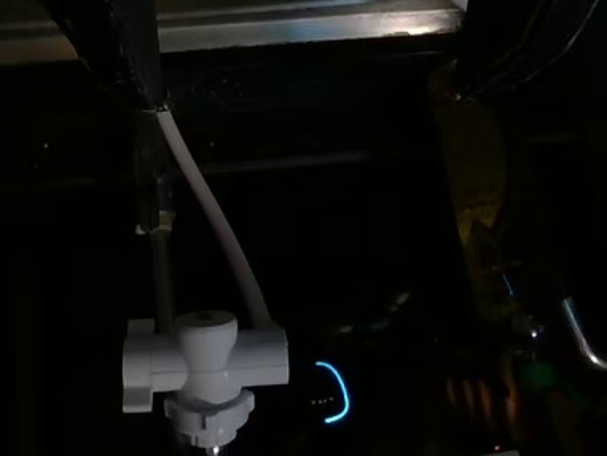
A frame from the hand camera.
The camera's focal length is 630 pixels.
what is distance of the surface at (187, 121) to the camera
Estimated at 542 millimeters.
Depth estimate for the surface at (574, 314), please.
Approximately 328 millimeters.
what depth is the surface at (191, 69) at
About 484 millimeters from the camera.
Tell me the distance from the camera to the surface at (488, 276).
512 millimeters.
Any idea how far the surface at (574, 314) is from the surface at (488, 276)?
That's roughly 184 millimeters.
Report the depth value at the surface at (340, 416).
Roughly 533 millimeters.
